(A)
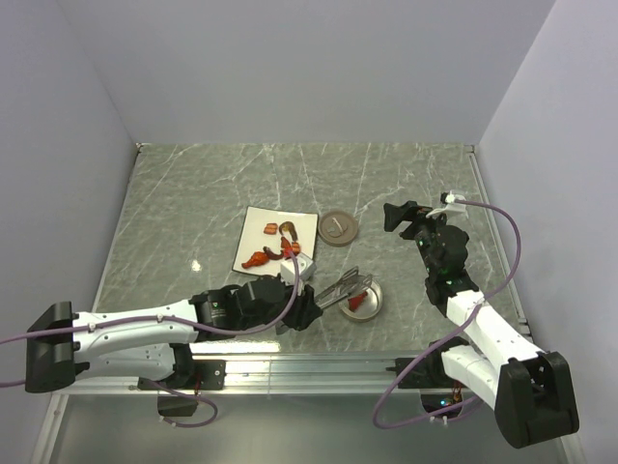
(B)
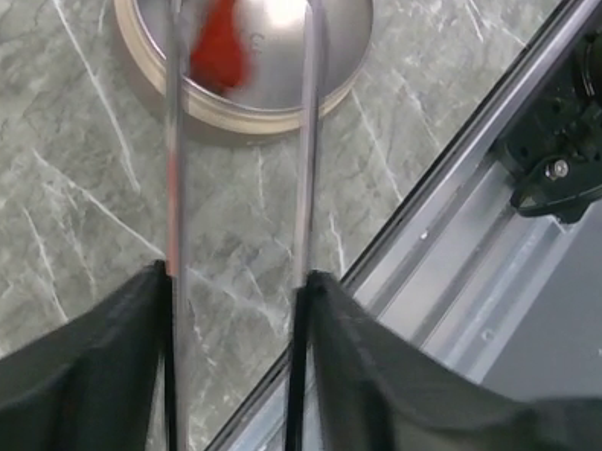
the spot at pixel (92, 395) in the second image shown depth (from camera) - 8.6cm.
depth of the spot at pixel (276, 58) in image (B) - 30.7cm.
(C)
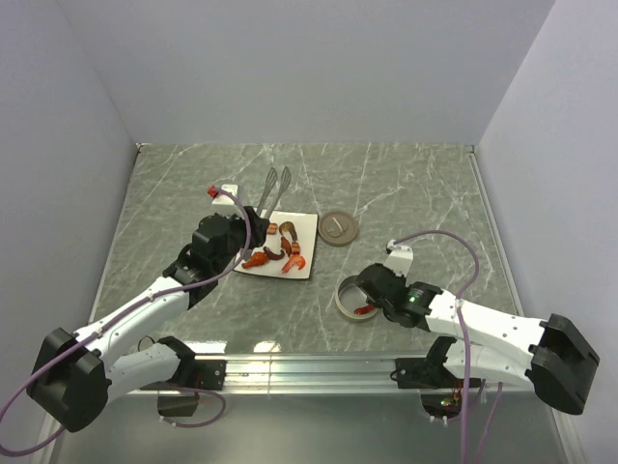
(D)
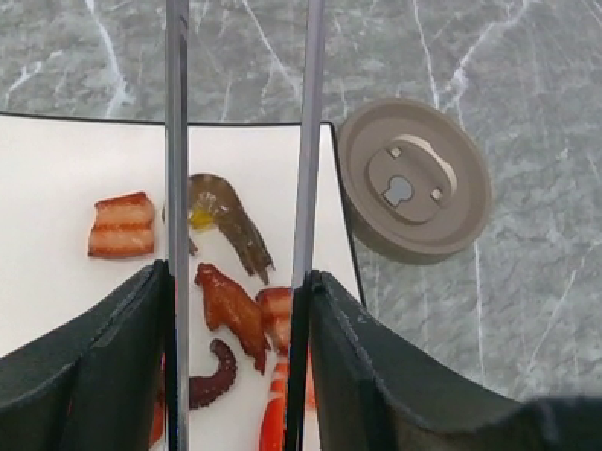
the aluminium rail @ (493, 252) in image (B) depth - 34.7cm.
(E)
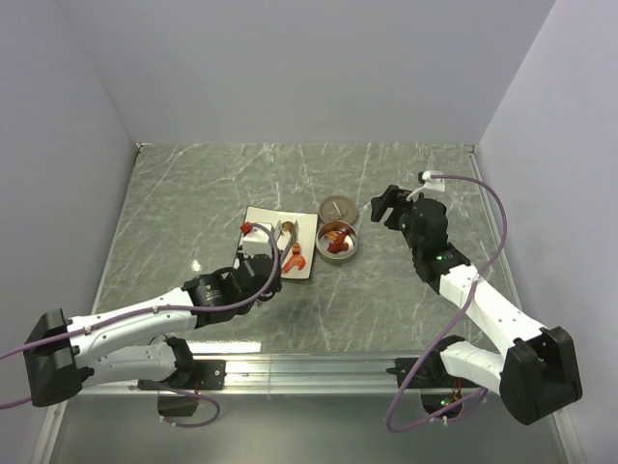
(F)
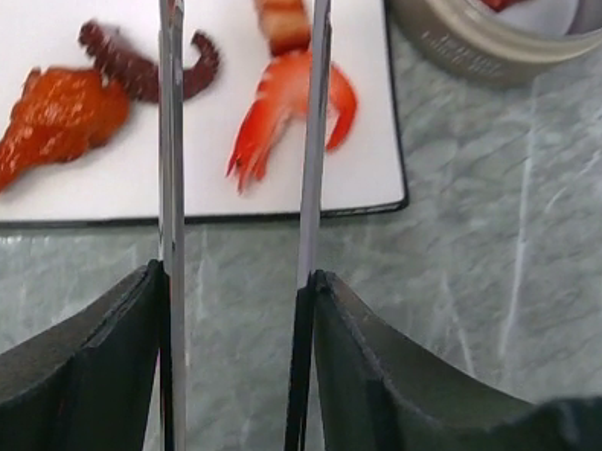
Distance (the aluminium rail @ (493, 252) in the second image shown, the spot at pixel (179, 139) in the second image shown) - 18.9cm.
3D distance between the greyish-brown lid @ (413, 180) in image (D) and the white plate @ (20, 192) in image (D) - 24.0cm.
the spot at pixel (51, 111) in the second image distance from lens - 26.0cm.
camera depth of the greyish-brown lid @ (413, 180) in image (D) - 39.6cm.
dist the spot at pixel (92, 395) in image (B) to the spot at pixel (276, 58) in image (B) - 24.8cm.
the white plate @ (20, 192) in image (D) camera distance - 29.6cm.
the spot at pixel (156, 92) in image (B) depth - 25.4cm.
